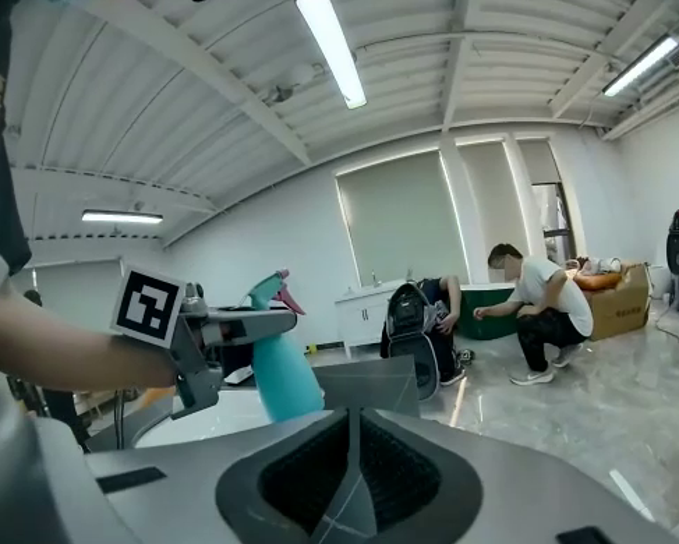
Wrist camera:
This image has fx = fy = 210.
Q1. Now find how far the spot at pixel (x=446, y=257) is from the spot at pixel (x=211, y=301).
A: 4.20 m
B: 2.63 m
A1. A

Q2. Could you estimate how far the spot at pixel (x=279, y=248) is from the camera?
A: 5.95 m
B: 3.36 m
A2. B

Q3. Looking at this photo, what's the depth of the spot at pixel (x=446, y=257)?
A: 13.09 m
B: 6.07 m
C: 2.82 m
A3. C

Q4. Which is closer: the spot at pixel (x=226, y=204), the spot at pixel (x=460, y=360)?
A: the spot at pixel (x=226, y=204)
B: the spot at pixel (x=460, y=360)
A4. B

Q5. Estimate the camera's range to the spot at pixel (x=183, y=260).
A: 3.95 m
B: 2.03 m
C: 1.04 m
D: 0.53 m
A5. A

